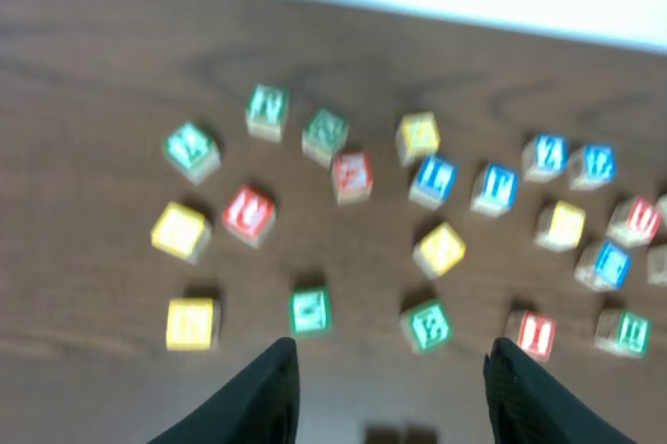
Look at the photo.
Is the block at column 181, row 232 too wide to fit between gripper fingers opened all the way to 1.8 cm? Yes.
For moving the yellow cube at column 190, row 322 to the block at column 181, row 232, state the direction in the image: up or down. Up.
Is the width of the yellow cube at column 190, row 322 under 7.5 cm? Yes.
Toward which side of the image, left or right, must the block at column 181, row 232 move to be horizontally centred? Right.
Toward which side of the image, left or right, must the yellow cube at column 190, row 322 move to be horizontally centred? Right.
